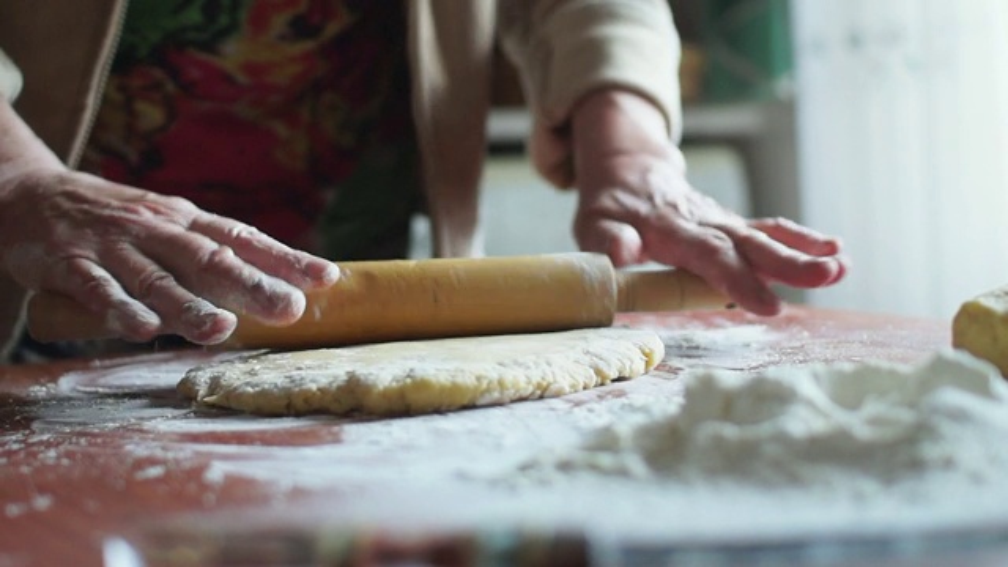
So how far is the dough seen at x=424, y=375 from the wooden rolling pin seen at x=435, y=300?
About 144 millimeters.
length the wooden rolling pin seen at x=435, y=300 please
It's 421 millimeters long.
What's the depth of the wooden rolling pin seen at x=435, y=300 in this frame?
I'd estimate 1126 millimeters.
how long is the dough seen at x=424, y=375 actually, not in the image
close to 268 millimeters
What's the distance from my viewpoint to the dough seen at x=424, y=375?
Its depth is about 988 millimeters.
